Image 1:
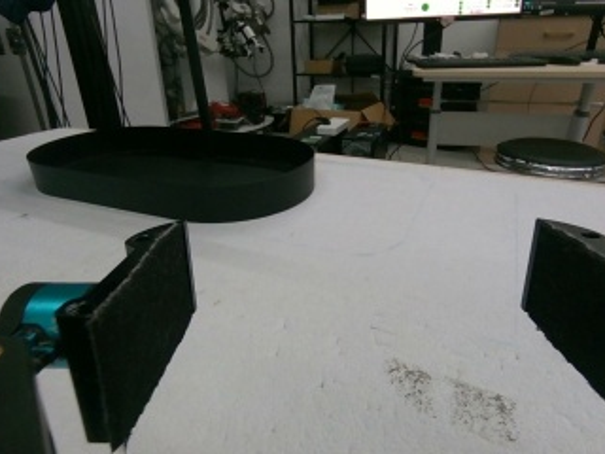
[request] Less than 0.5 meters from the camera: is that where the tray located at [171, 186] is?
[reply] yes
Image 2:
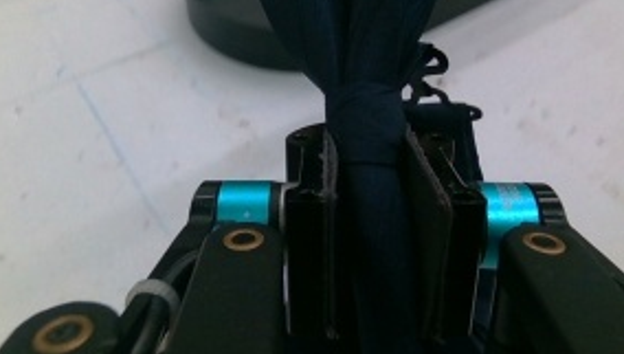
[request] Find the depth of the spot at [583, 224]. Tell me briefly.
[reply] 0.215 meters.
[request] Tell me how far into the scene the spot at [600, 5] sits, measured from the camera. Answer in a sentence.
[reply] The camera is 0.335 meters from the spot at [600, 5].
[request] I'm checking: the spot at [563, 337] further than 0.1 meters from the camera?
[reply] no
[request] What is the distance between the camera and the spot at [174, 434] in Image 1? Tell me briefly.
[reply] Somewhere near 0.151 meters.
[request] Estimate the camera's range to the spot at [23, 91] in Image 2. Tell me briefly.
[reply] Estimated at 0.254 meters.
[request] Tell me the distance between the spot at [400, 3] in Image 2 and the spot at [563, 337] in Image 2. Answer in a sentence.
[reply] They're about 0.068 meters apart.
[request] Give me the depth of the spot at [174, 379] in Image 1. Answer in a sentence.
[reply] It's 0.175 meters away.
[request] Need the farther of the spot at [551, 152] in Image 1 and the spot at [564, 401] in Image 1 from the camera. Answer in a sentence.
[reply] The spot at [551, 152] in Image 1 is further.
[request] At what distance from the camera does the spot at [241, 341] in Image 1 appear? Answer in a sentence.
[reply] I'd estimate 0.195 meters.
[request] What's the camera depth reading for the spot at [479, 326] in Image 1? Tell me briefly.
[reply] About 0.197 meters.
